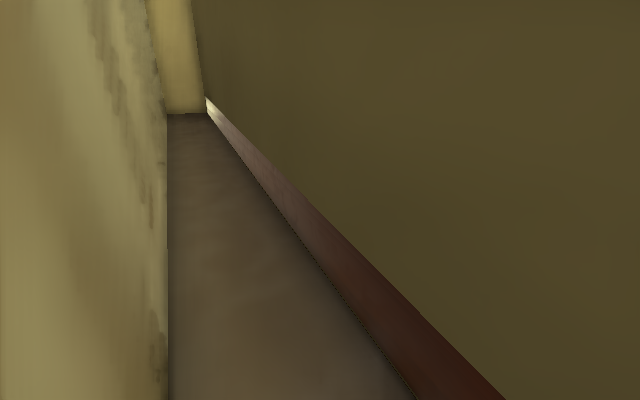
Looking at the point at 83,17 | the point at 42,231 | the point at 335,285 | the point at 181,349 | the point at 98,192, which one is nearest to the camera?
the point at 42,231

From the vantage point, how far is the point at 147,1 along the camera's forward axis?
983 millimetres

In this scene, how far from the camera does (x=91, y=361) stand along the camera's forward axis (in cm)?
9.0

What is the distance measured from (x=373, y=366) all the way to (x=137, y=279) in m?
0.172

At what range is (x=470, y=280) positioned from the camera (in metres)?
0.137

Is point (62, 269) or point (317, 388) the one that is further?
point (317, 388)

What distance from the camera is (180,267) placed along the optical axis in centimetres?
31.0

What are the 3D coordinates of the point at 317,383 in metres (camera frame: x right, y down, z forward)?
(-0.002, 0.129, 0.202)

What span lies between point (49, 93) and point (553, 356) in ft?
0.665

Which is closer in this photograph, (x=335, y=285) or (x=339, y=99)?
(x=339, y=99)

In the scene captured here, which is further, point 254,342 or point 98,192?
point 254,342

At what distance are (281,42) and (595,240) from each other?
307mm

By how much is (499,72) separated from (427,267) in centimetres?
10.2

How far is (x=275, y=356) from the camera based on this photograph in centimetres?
21.9

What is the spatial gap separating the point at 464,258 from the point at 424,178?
0.044 meters

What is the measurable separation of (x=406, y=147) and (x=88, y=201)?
151mm

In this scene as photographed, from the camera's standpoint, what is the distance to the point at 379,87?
0.173m

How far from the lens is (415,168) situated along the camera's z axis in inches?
6.19

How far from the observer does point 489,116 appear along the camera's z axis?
11.5cm

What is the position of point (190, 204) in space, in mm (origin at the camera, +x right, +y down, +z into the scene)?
(-200, 7, 444)

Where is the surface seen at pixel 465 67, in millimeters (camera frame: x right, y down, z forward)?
(61, -56, 121)

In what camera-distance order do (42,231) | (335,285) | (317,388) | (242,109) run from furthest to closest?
(242,109) → (335,285) → (317,388) → (42,231)

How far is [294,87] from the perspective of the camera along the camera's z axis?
29.4cm
